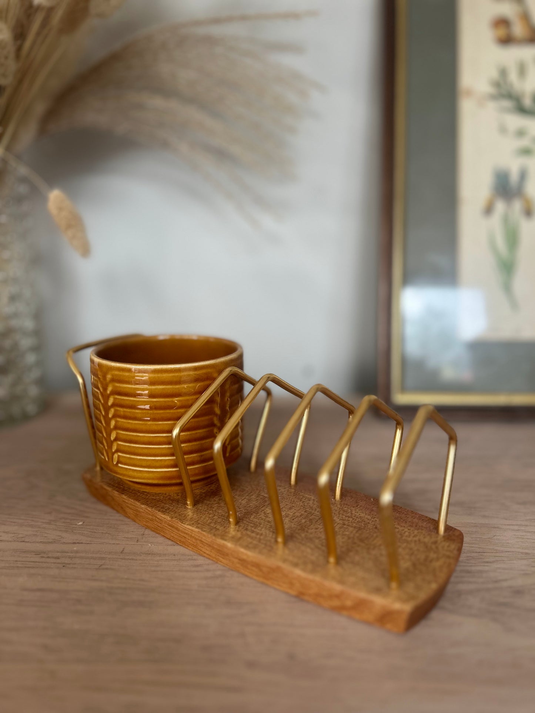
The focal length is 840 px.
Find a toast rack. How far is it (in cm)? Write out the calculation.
Position in the image: (303, 513)
Edge pixels: (89, 430), (457, 558)
Apparent size = √((457 − 89)² + (558 − 430)²) = 390 px
Real size ≈ 19.1 cm
Depth = focal length × real size / apparent size = 840 × 19.1 / 390 = 41.1 cm
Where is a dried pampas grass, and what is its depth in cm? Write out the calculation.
Position in the image: (194, 103)
Edge pixels: (72, 83), (301, 117)
Apparent size = √((301 − 72)² + (117 − 83)²) = 232 px
Real size ≈ 16.3 cm
Depth = focal length × real size / apparent size = 840 × 16.3 / 232 = 59.0 cm
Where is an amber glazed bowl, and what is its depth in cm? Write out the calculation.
Position in the image: (160, 403)
Edge pixels: (130, 481), (193, 337)
Apparent size = √((193 − 130)² + (481 − 337)²) = 157 px
Real size ≈ 8.4 cm
Depth = focal length × real size / apparent size = 840 × 8.4 / 157 = 44.9 cm
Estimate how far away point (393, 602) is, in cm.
36.9
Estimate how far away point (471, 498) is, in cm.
48.9
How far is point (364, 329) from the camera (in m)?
0.690
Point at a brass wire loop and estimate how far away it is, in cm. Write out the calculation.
Position in the image: (397, 478)
Edge pixels: (390, 585), (436, 410)
Apparent size = √((436 − 390)² + (585 − 410)²) = 181 px
Real size ≈ 8.0 cm
Depth = focal length × real size / apparent size = 840 × 8.0 / 181 = 37.1 cm
